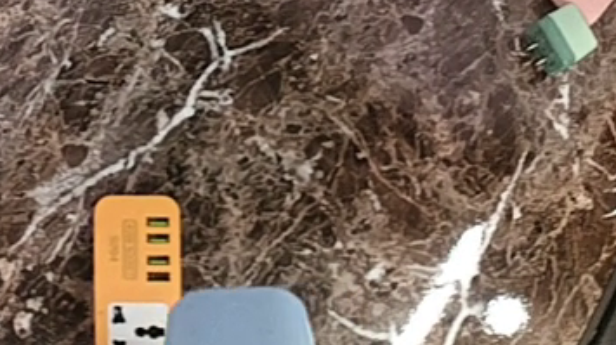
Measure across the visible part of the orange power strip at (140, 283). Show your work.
Physical size ≈ 4.9 cm
Opposite edges: (94, 283), (181, 283)
Size in the image = 181 - 94 = 87 px
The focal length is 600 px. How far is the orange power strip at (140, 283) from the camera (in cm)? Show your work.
Distance = focal length × physical size / size in the image = 600 × 4.9 / 87 = 33.8 cm
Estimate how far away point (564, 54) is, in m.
0.39
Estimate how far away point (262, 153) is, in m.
0.38
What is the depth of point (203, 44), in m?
0.39
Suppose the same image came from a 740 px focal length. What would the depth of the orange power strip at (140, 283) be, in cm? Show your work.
Distance = focal length × physical size / size in the image = 740 × 4.9 / 87 = 41.7 cm
